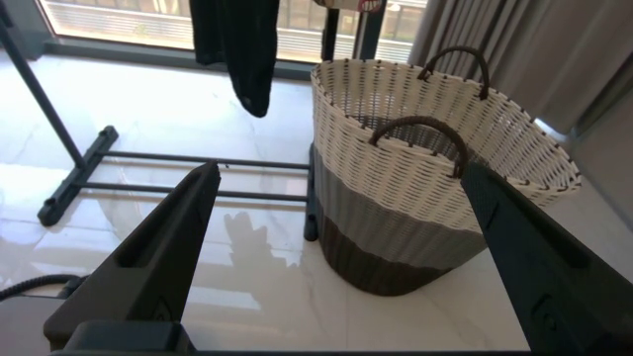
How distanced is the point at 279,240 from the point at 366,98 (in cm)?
58.4

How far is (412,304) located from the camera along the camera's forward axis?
105.7 cm

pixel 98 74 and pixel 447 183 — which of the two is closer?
pixel 447 183

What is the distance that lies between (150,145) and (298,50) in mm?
1161

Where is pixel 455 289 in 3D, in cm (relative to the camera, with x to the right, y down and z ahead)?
(49.7, 39.1, 111.4)

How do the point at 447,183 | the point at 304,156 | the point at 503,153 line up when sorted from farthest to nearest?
the point at 304,156 > the point at 503,153 > the point at 447,183

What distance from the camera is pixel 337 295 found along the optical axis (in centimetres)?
104.4

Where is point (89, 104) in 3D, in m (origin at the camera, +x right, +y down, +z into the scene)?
(-1.164, -0.382, 1.652)

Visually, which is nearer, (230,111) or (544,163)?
(544,163)

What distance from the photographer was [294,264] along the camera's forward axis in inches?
43.49

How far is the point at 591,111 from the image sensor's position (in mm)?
2020

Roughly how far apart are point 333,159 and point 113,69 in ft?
5.79

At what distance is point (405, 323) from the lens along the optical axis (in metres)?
1.01

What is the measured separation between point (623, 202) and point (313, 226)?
1.71 metres

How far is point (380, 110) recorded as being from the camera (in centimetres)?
106.8

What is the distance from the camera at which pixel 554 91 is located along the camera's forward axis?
201.7 centimetres

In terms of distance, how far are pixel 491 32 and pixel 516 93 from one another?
497 mm

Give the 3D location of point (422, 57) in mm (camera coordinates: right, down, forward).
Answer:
(628, -689, 1833)

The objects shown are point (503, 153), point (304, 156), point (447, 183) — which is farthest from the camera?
point (304, 156)

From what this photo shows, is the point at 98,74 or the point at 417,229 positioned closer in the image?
the point at 417,229

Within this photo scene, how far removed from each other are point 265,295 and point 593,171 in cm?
204.9

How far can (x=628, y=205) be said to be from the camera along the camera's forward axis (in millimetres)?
1650

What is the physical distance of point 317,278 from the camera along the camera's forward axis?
107.8 centimetres
